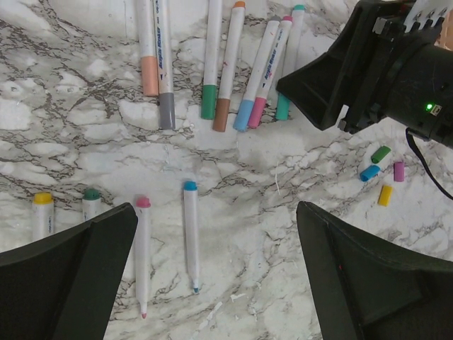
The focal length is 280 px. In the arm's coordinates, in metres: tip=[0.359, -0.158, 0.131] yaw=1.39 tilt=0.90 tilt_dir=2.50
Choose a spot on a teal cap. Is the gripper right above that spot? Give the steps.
Teal cap: pixel (209, 90)
Where the gripper would land: (156, 183)
Error right in the image ≈ 0.047 m
Error up in the image ≈ 0.084 m
Image right, in the arm's axes = (cos(yaw), sin(yaw)) = (cos(1.39), sin(1.39)) = (0.180, 0.984)
Image up, in the arm's axes = (-sin(yaw), cos(yaw)) = (-0.984, 0.180)
Move = error right · image right + error up · image up = 0.047 · (0.180, 0.984) + 0.084 · (-0.984, 0.180) = (-0.074, 0.061) m
Goal = tip + move = (0.359, -0.158) + (-0.074, 0.061) = (0.285, -0.097) m
Distance to move = √((-0.074)² + 0.061²) = 0.096 m
Lined up (within 0.02 m)? 0.096 ≥ 0.02, so no
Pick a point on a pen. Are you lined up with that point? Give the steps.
Pen: pixel (191, 190)
Where the gripper would land: (156, 183)
Error right in the image ≈ 0.029 m
Error up in the image ≈ -0.007 m
Image right, in the arm's axes = (cos(yaw), sin(yaw)) = (cos(1.39), sin(1.39)) = (0.180, 0.984)
Image up, in the arm's axes = (-sin(yaw), cos(yaw)) = (-0.984, 0.180)
Move = error right · image right + error up · image up = 0.029 · (0.180, 0.984) + (-0.007) · (-0.984, 0.180) = (0.012, 0.027) m
Goal = tip + move = (0.359, -0.158) + (0.012, 0.027) = (0.371, -0.131) m
Distance to move = √(0.012² + 0.027²) = 0.030 m
Lined up (within 0.02 m)? 0.030 ≥ 0.02, so no
